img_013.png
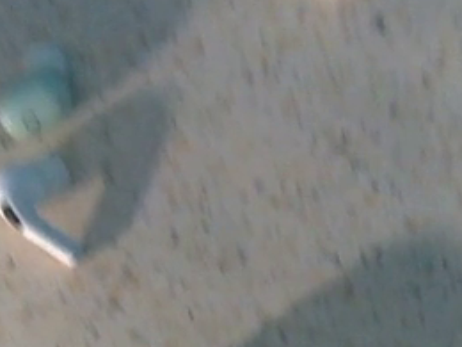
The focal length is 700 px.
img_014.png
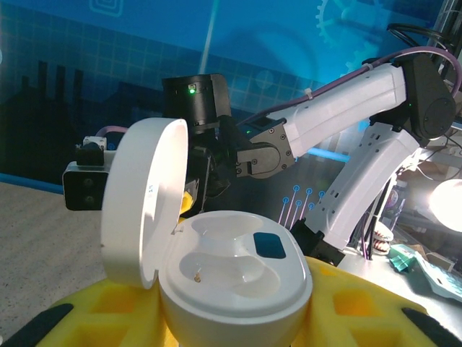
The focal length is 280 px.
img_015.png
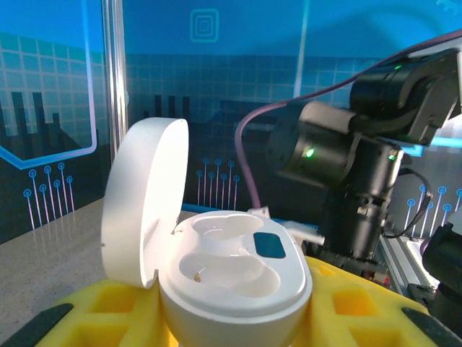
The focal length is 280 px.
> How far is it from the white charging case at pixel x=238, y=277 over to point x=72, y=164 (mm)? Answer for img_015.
Best guess: 749 millimeters.
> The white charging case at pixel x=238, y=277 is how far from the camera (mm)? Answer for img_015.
79 millimeters.
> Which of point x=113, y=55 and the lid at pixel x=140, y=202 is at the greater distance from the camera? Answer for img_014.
Point x=113, y=55 is more distant.
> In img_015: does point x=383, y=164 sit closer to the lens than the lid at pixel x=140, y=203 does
no
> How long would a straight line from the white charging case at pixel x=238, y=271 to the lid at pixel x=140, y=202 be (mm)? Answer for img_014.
32 millimeters or so.
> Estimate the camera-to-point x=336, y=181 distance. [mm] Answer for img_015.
Its depth is about 246 millimeters.
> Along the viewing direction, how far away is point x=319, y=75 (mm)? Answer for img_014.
Somewhere near 684 millimeters.
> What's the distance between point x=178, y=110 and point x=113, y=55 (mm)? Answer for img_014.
488 millimeters or so.
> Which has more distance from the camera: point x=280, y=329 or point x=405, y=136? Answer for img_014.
Looks like point x=405, y=136.
